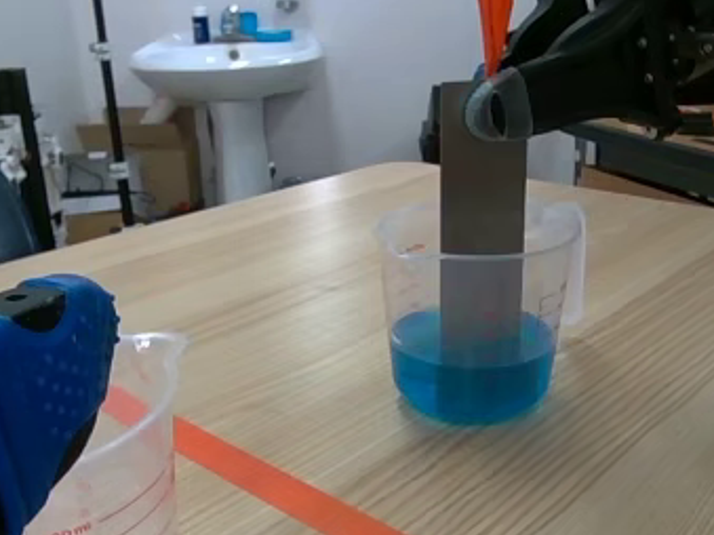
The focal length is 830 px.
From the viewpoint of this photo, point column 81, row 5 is 257.2 cm away.
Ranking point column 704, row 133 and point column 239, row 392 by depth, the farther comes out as point column 704, row 133.
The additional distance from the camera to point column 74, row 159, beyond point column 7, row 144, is 59.7 cm.
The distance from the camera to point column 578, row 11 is 37.5 cm.
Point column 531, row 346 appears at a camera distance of 36.5 cm.
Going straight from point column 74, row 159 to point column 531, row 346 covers 237.3 cm.
